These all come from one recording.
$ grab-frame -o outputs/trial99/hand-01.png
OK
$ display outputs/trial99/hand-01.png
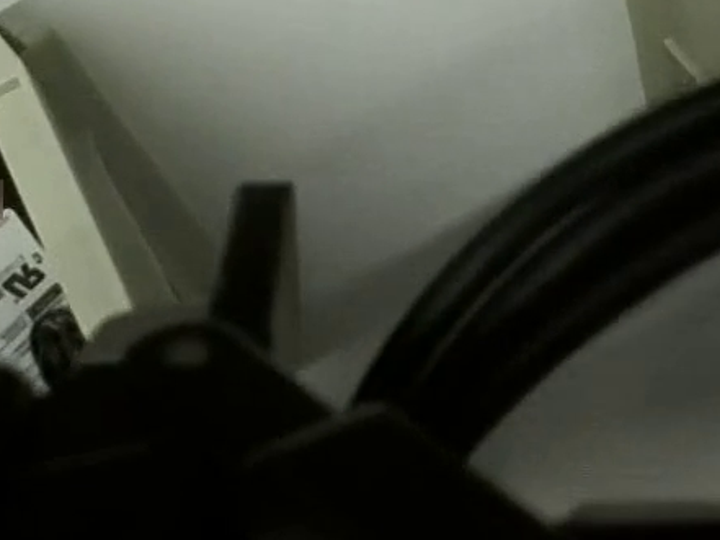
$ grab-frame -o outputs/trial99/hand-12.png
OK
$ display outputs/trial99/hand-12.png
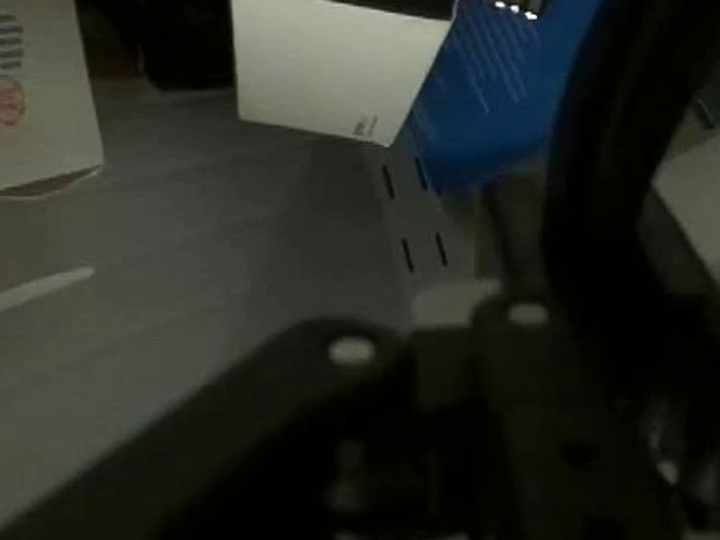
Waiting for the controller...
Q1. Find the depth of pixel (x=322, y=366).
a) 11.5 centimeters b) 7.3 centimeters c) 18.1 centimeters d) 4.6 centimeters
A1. a) 11.5 centimeters

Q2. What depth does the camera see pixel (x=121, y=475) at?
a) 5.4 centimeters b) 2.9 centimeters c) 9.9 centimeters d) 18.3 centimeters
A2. c) 9.9 centimeters

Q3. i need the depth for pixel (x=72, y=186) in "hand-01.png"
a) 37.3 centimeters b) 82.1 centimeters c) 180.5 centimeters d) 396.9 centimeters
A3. a) 37.3 centimeters

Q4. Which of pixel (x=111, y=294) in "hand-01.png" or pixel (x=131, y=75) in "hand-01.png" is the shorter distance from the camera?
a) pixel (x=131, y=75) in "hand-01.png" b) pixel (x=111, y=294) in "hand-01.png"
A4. b) pixel (x=111, y=294) in "hand-01.png"

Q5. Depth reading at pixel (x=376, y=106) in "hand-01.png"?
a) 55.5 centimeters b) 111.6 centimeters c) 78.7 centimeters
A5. a) 55.5 centimeters

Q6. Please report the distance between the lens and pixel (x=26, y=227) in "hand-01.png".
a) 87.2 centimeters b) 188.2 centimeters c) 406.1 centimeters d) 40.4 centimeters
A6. d) 40.4 centimeters

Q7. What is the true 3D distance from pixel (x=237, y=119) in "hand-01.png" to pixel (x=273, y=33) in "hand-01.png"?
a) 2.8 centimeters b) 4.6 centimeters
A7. b) 4.6 centimeters

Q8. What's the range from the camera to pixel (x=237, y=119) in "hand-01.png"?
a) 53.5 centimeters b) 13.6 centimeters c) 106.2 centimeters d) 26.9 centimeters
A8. a) 53.5 centimeters

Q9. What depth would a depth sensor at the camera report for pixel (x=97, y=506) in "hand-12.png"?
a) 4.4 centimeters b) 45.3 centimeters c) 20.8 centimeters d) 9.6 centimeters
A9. d) 9.6 centimeters

